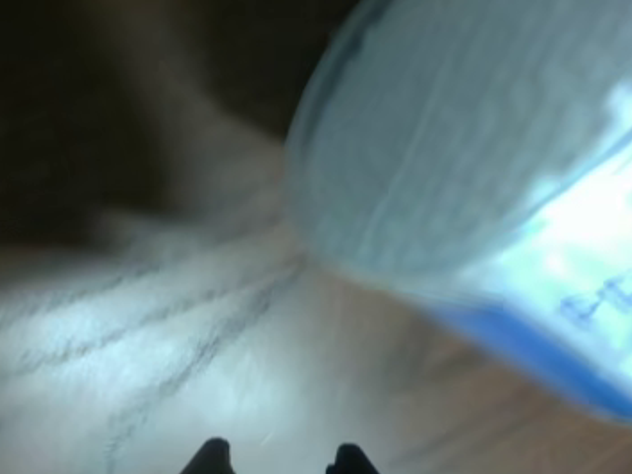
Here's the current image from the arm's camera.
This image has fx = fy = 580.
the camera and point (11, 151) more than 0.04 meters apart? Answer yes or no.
yes
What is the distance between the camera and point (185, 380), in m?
The depth is 0.137 meters.
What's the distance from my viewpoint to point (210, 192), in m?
Around 0.126 meters.
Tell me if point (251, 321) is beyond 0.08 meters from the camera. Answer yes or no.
yes
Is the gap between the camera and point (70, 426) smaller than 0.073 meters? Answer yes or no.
no
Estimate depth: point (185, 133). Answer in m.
About 0.120 meters from the camera.
